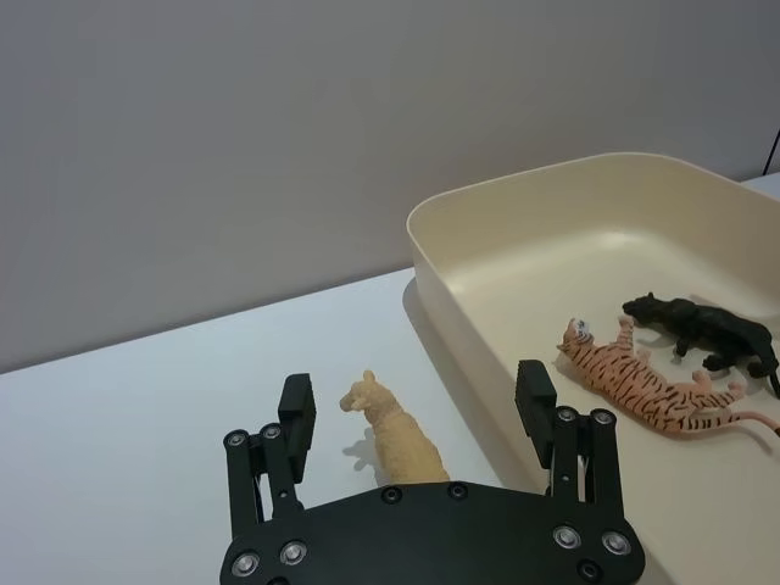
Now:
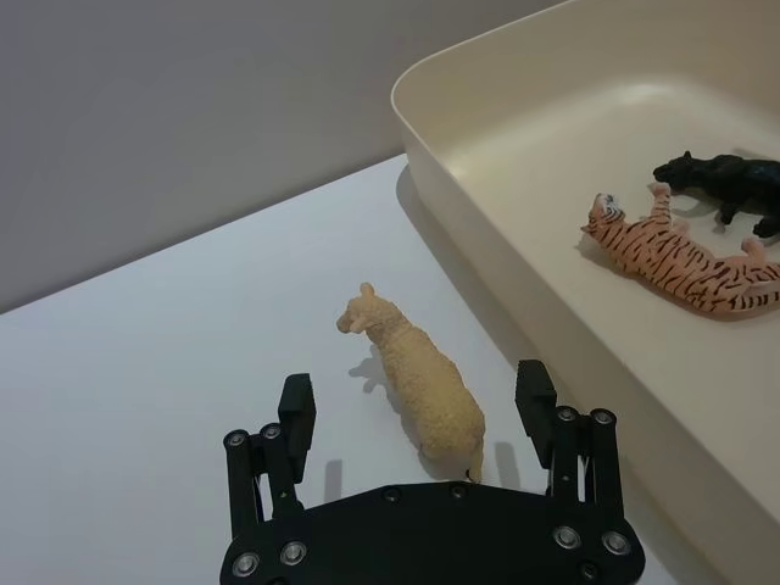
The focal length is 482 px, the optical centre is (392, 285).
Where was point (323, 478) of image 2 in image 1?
hidden
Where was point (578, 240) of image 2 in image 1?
[555, 357]
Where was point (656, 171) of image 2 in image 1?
[624, 305]
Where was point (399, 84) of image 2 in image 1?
[413, 213]
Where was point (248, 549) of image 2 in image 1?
on the gripper
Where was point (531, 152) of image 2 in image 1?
[521, 279]
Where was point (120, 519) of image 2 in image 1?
[113, 566]
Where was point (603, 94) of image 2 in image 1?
[586, 238]
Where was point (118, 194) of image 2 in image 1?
[164, 274]
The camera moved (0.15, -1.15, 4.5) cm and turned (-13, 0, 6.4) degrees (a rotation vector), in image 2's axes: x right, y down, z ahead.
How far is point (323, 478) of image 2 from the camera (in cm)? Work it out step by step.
In image 1: hidden, so can't triangulate
Depth ≈ 22.9 cm
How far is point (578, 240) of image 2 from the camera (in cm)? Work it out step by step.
In image 1: (555, 357)
Lens distortion: small
With the camera's turn undone = (555, 357) rotated by (13, 0, -6.4) degrees = (555, 229)
Disparity in x = 555 - 578 = -23 px
Pixels from centre = 555 - 392 = 163 px
Depth = (focal length * move right - pixels from centre * move ahead) / disparity = (482 * 0.15 - 163 * 4.5) / (-23) = (72.3 - 733.5) / (-23) = -661.2 / (-23) = 28.7 cm
